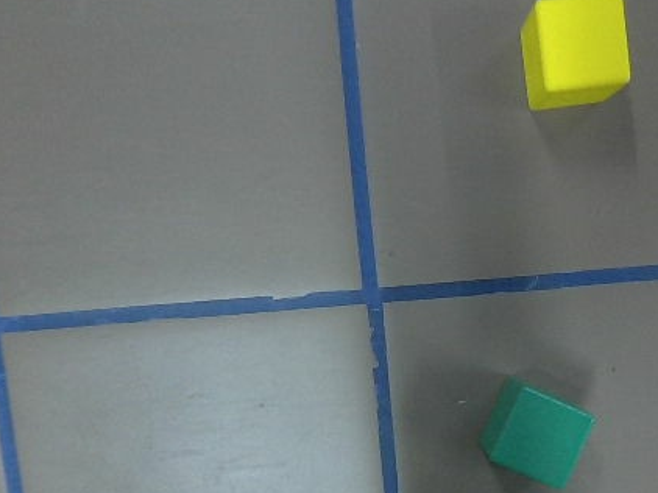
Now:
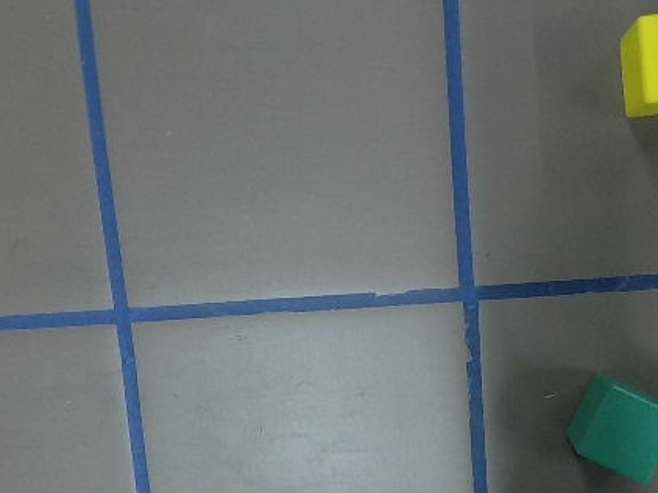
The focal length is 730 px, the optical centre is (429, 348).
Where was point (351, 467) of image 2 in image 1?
[252, 485]
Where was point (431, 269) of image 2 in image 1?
[331, 270]
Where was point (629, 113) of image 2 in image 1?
[532, 105]
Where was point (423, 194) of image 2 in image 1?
[320, 190]
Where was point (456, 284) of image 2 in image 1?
[358, 286]
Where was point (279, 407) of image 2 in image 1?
[171, 423]
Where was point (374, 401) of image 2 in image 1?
[275, 413]
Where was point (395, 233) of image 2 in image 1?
[291, 231]
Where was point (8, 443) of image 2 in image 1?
out of view
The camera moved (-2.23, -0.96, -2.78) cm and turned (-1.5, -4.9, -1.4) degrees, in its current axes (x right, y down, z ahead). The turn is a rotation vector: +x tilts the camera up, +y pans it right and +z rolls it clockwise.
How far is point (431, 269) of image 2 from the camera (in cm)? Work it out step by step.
Same point in image 1: (331, 270)
Lens distortion: small
Without the rotation = (331, 270) rotated by (1.5, 4.9, 1.4) degrees = (396, 250)
Disparity in x = 396 - 431 = -35 px
Pixels from centre = 396 - 429 = -33 px
Depth = (focal length · move right - pixels from centre · move ahead) / disparity = (730 · (-2.23) - (-33) · (-2.78)) / (-35) = (-1627.9 - 91.74) / (-35) = -1719.64 / (-35) = 49.1 cm
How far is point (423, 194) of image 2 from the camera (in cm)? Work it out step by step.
Same point in image 1: (320, 190)
Lens distortion: small
Without the rotation = (320, 190) rotated by (1.5, 4.9, 1.4) degrees = (387, 170)
Disparity in x = 387 - 423 = -36 px
Pixels from centre = 387 - 429 = -42 px
Depth = (focal length · move right - pixels from centre · move ahead) / disparity = (730 · (-2.23) - (-42) · (-2.78)) / (-36) = (-1627.9 - 116.76) / (-36) = -1744.66 / (-36) = 48.5 cm
